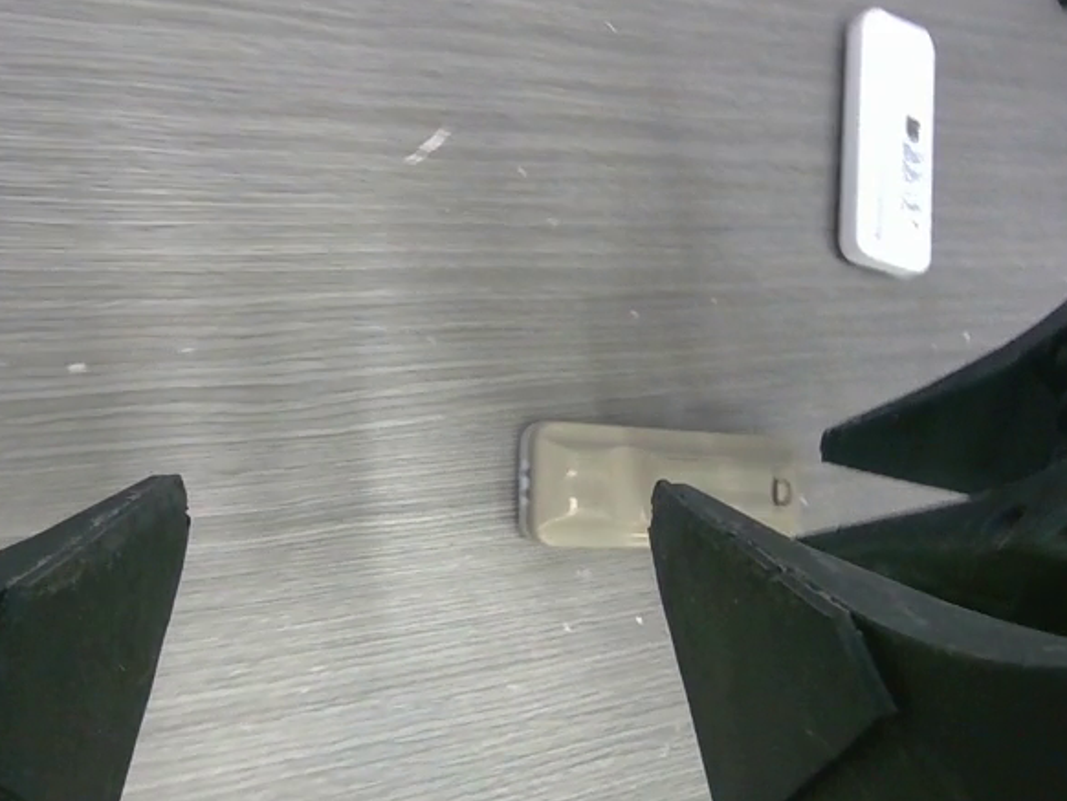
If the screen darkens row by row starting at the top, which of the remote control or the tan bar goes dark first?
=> The remote control.
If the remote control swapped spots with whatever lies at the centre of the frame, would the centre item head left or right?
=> Right.
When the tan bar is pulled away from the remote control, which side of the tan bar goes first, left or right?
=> Left.
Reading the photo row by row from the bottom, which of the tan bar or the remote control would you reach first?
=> The tan bar.
